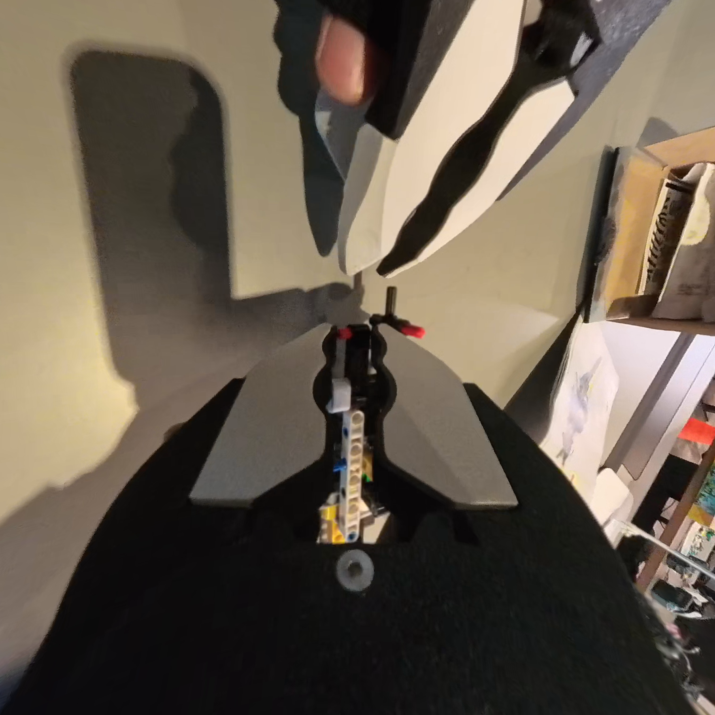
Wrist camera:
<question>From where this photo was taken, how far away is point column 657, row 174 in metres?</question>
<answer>~0.286m</answer>
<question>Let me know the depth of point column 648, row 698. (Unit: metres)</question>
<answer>~0.042m</answer>
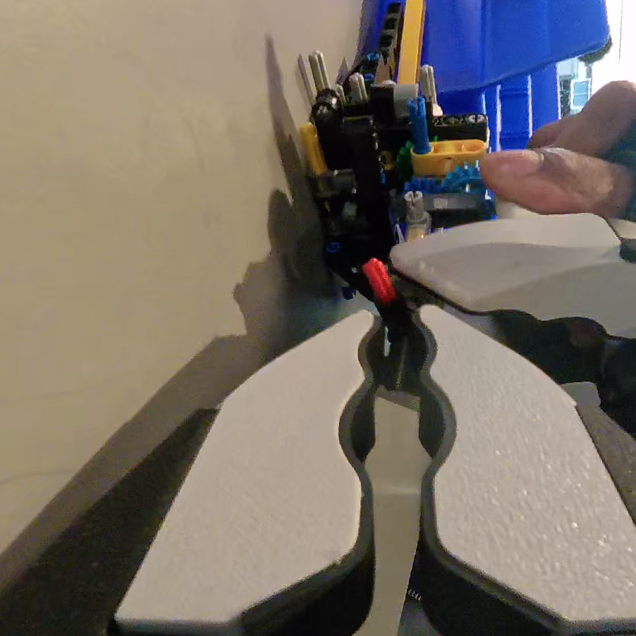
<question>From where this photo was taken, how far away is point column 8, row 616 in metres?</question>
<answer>~0.068m</answer>
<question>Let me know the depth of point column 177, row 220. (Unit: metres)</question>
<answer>~0.119m</answer>
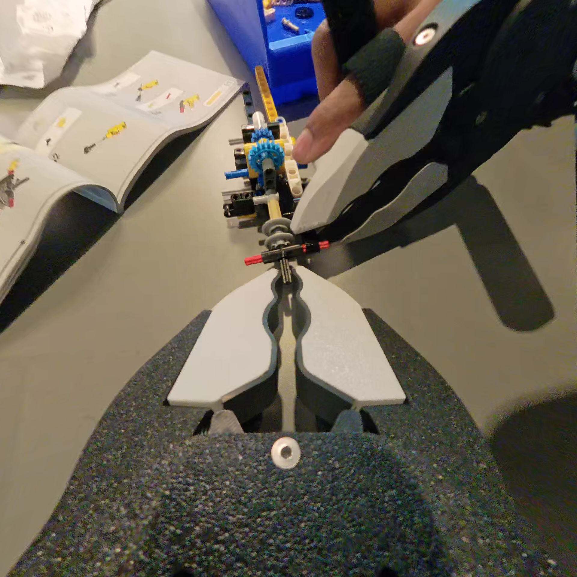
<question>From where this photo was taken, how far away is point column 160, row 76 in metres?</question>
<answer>~0.259m</answer>
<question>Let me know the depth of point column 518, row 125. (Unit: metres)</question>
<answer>~0.133m</answer>
